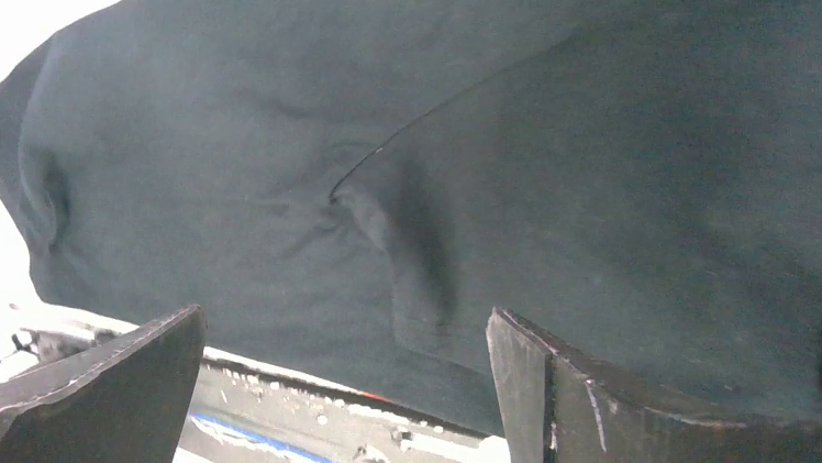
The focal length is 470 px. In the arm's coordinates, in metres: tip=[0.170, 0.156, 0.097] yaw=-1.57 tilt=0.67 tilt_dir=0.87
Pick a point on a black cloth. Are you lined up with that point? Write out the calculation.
Black cloth: pixel (400, 165)
Going straight down, the gripper lands at: (445, 228)
Gap right in the image ≈ -0.023 m
Gap up in the image ≈ 0.026 m
Image right, in the arm's axes = (cos(yaw), sin(yaw)) = (cos(-1.57), sin(-1.57)) = (0.001, -1.000)
Image up, in the arm's axes = (-sin(yaw), cos(yaw)) = (1.000, 0.001)
Move = gap right × image right + gap up × image up = -0.023 × (0.001, -1.000) + 0.026 × (1.000, 0.001) = (0.026, 0.023) m
Goal = tip + move = (0.170, 0.156) + (0.026, 0.023) = (0.196, 0.179) m
Length of the move = √(0.026² + 0.023²) = 0.035 m
Lined up (within 0.02 m)? 0.035 ≥ 0.02, so no
